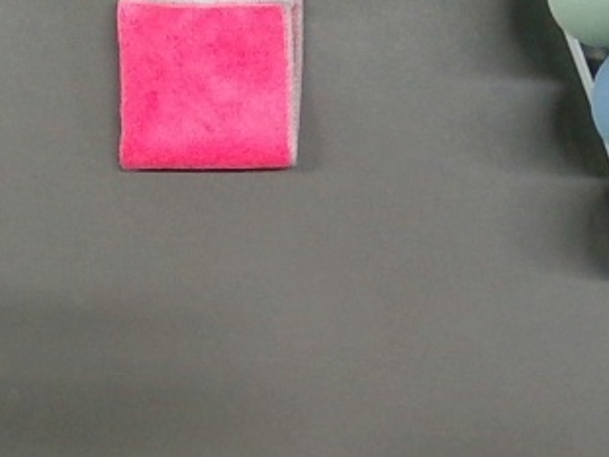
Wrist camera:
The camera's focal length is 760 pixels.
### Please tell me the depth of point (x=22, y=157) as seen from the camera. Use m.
0.532m

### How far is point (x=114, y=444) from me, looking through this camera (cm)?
56.8cm

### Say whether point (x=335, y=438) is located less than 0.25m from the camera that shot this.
No

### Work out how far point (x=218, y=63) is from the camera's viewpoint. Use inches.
20.1in

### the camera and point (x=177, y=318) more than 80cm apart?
No

